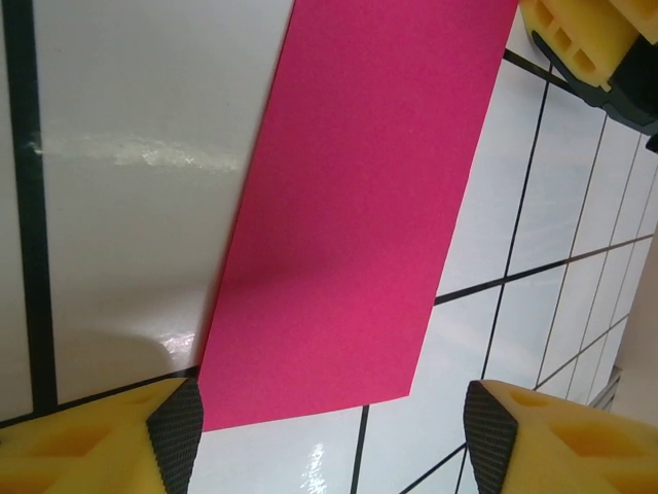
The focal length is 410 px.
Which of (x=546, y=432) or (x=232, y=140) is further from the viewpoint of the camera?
(x=232, y=140)

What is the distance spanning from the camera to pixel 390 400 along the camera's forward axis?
0.165 meters

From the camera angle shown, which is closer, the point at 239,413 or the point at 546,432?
the point at 546,432

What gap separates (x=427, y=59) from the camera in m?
0.128

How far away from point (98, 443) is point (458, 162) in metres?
0.140

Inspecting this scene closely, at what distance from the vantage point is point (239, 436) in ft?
0.378

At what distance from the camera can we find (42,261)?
0.073 metres

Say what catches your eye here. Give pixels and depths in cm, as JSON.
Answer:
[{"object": "pink paper", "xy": [361, 206], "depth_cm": 12.5}, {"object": "tiles", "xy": [123, 206], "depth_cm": 8.0}]

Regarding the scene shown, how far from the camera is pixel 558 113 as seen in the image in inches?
8.12

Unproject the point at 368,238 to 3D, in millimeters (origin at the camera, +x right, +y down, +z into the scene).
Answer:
(13, -4, 131)

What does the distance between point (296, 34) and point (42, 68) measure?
5.3 centimetres

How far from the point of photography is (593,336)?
0.392 m

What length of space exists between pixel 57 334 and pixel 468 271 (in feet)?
0.513

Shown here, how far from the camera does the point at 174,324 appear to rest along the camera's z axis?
9.3cm

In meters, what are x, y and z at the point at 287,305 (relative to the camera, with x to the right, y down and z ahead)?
(-0.011, 0.016, 0.115)

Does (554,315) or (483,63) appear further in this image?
(554,315)

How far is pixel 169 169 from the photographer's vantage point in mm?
84

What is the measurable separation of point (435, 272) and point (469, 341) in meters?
0.060
